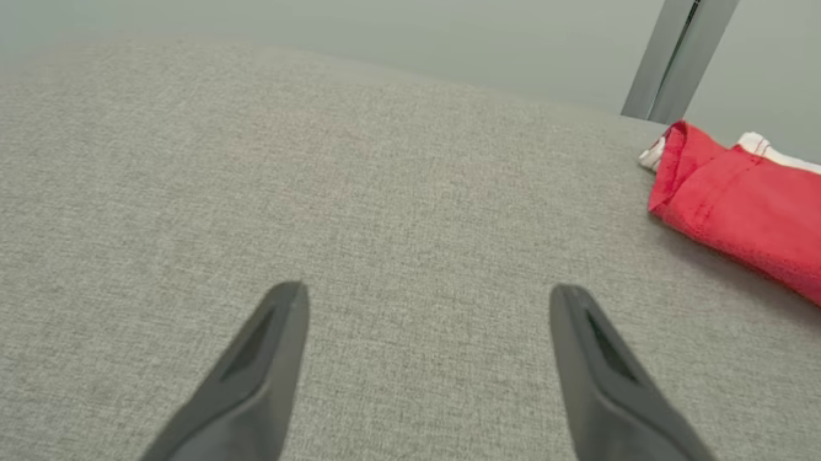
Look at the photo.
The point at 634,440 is 11 cm above the table.
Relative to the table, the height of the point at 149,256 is 0 cm.
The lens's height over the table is 17 cm.
